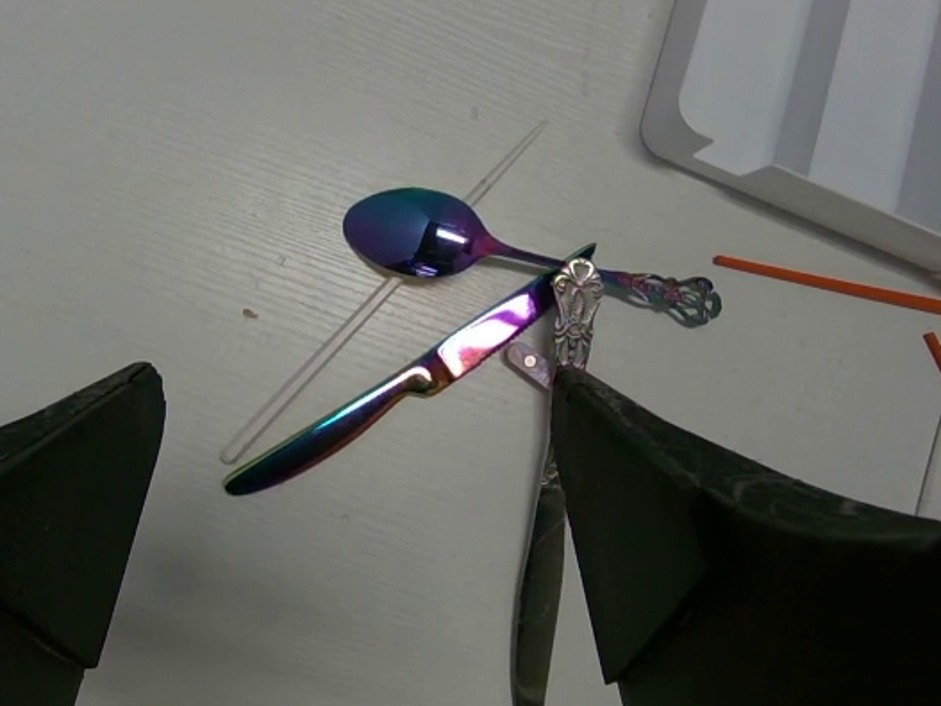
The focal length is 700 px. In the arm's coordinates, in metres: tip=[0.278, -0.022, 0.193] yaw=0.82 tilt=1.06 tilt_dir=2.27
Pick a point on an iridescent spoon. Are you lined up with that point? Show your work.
Iridescent spoon: pixel (411, 231)
Spot straight below the gripper: (288, 399)
Offset right in the picture ≈ 0.054 m
Offset up in the picture ≈ 0.079 m
Picture right, in the arm's axes = (cos(yaw), sin(yaw)) = (cos(0.82), sin(0.82)) = (0.682, 0.731)
Picture up, in the arm's axes = (-sin(yaw), cos(yaw)) = (-0.731, 0.682)
Move = offset right × picture right + offset up × picture up = 0.054 × (0.682, 0.731) + 0.079 × (-0.731, 0.682) = (-0.021, 0.093) m
New position = tip + move = (0.278, -0.022) + (-0.021, 0.093) = (0.257, 0.071) m
Length of the move = √((-0.021)² + 0.093²) = 0.095 m
Lined up (within 0.02 m)? 0.095 ≥ 0.02, so no
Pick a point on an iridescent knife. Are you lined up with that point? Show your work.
Iridescent knife: pixel (497, 326)
Spot straight below the gripper: (288, 399)
Offset right in the picture ≈ 0.101 m
Offset up in the picture ≈ 0.037 m
Picture right, in the arm's axes = (cos(yaw), sin(yaw)) = (cos(0.82), sin(0.82)) = (0.682, 0.731)
Picture up, in the arm's axes = (-sin(yaw), cos(yaw)) = (-0.731, 0.682)
Move = offset right × picture right + offset up × picture up = 0.101 × (0.682, 0.731) + 0.037 × (-0.731, 0.682) = (0.042, 0.099) m
New position = tip + move = (0.278, -0.022) + (0.042, 0.099) = (0.320, 0.077) m
Length of the move = √(0.042² + 0.099²) = 0.108 m
Lined up (within 0.02 m)? 0.108 ≥ 0.02, so no
